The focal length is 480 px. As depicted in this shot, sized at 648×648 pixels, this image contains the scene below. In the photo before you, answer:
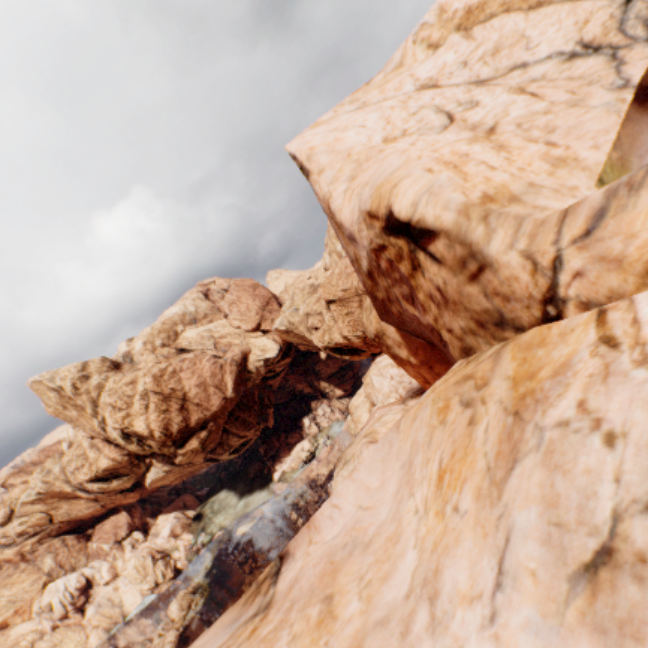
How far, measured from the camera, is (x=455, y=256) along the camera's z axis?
9.03m

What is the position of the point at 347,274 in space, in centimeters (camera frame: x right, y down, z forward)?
(388, -703, 7220)

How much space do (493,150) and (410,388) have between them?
2547cm

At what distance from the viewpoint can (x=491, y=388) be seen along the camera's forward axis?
7588mm

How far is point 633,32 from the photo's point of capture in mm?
14026

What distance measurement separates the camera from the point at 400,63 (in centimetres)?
1818

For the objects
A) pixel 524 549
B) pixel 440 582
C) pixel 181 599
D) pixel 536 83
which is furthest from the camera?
pixel 181 599

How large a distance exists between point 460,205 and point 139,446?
81884 millimetres

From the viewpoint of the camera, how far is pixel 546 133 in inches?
453

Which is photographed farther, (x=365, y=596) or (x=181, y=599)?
(x=181, y=599)

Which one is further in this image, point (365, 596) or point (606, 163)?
point (606, 163)

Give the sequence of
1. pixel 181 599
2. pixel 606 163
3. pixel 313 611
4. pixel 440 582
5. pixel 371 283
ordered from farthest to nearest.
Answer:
pixel 181 599 → pixel 371 283 → pixel 606 163 → pixel 313 611 → pixel 440 582

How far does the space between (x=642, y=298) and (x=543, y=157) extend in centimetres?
540

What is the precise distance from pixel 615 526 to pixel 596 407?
57.0 inches

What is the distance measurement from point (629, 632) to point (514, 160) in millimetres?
9435

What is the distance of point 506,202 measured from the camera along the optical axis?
8.67 metres

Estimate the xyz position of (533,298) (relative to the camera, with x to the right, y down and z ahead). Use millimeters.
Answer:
(3484, -395, 7776)

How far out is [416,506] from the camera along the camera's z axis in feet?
24.8

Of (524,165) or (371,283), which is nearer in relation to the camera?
(524,165)

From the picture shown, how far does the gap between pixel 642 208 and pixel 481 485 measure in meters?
4.35

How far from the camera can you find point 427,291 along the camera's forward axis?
34.8 feet

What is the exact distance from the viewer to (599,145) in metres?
10.3

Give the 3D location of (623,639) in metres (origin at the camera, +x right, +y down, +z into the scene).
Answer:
(2.50, 2.63, 3.60)
